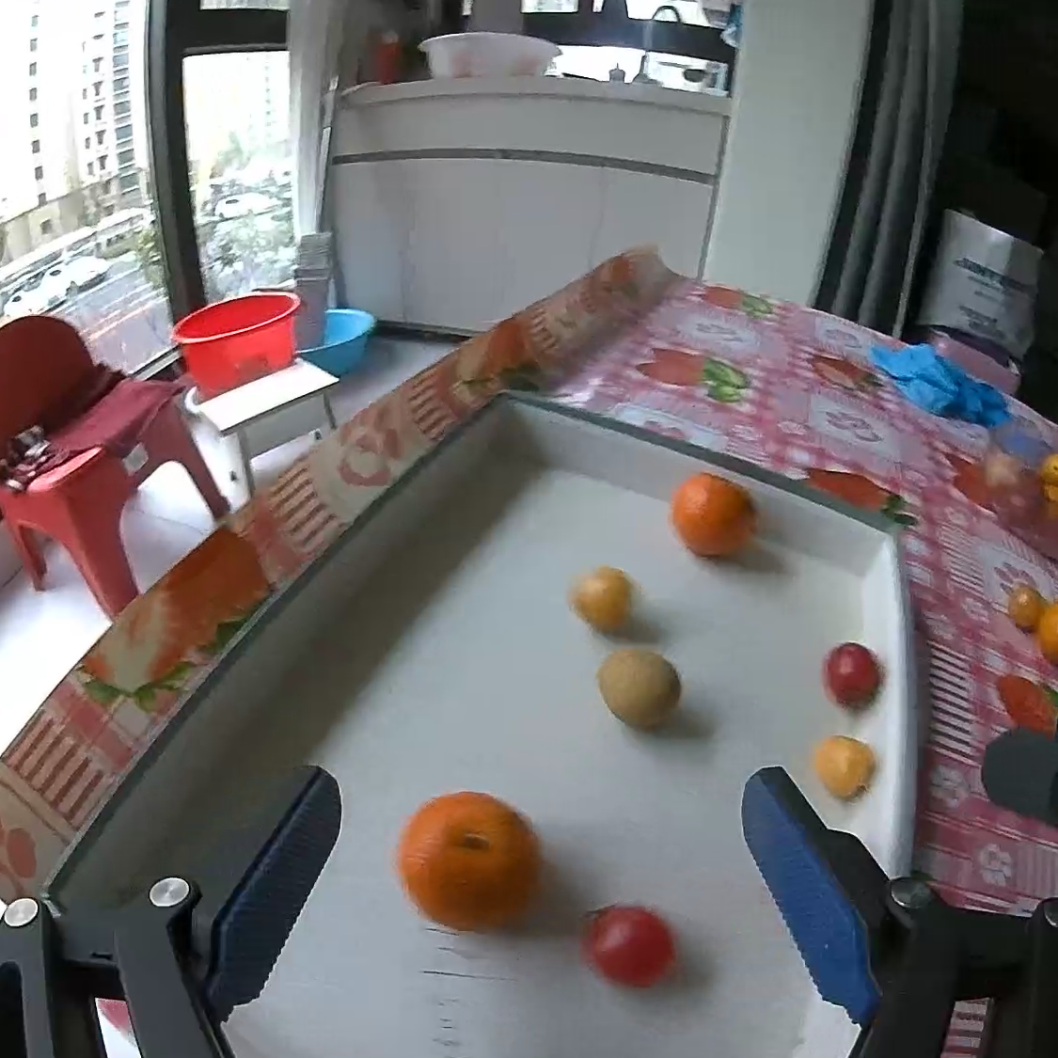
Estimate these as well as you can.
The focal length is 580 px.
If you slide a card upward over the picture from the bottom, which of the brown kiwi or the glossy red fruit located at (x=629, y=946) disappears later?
The brown kiwi.
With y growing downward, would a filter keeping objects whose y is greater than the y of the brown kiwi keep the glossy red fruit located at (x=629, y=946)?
Yes.
